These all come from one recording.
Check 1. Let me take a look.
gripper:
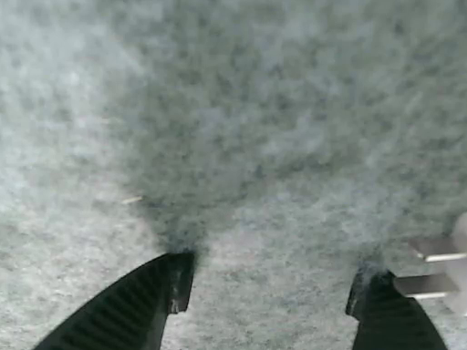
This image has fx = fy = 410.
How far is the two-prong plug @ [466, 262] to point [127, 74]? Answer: 9.5 cm
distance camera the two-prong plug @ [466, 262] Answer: 10.8 cm
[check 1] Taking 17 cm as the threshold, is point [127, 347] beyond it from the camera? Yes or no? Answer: no
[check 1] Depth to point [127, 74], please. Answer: 7.1 cm
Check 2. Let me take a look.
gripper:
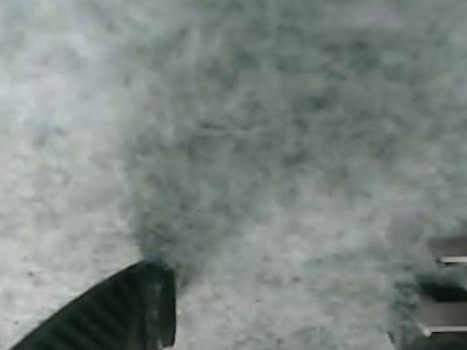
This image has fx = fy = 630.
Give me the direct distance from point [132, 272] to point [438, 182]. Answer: 5.6 cm
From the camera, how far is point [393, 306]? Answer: 12.0 cm
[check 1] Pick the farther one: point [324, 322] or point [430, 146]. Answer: point [324, 322]
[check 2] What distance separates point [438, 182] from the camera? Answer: 9.9 cm
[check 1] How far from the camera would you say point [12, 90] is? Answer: 7.3 cm
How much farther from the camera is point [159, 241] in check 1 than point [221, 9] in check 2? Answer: 2.3 cm
